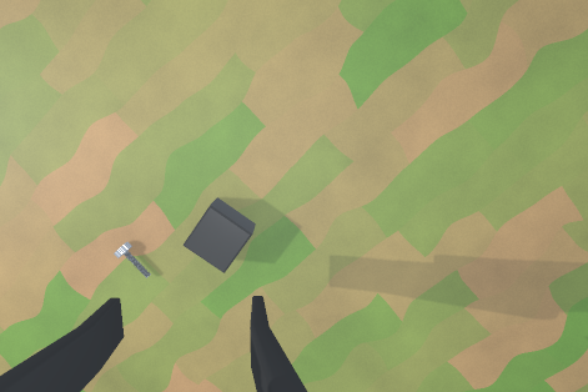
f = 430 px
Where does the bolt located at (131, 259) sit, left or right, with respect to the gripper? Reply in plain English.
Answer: With respect to the fingers, the bolt located at (131, 259) is located on the left.
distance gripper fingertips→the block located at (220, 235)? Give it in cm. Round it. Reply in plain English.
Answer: The distance from the fingertips to the block located at (220, 235) is 6 centimeters.
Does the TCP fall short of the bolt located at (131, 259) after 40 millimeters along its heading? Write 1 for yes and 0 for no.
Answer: 1
